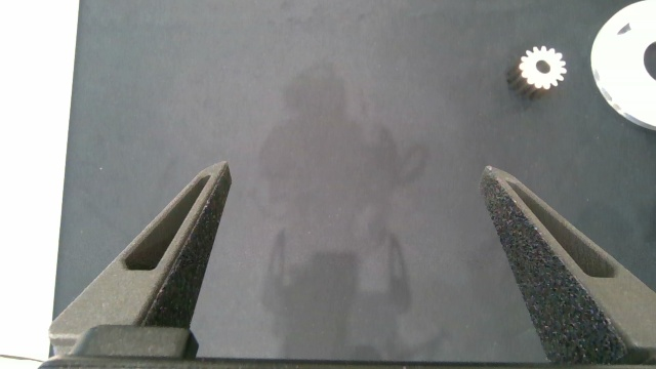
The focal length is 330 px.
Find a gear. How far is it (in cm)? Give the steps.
Position in the image: (536, 75)
Edges: (520, 58), (555, 85)
Apparent size = √((555 − 520)² + (85 − 58)²) = 44 px
Real size ≈ 4.0 cm
Depth = focal length × real size ÷ apparent size = 330 × 4.0 ÷ 44 = 30.0 cm
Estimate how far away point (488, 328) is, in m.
0.293
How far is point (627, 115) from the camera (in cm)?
32.1
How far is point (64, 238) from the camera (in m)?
0.305
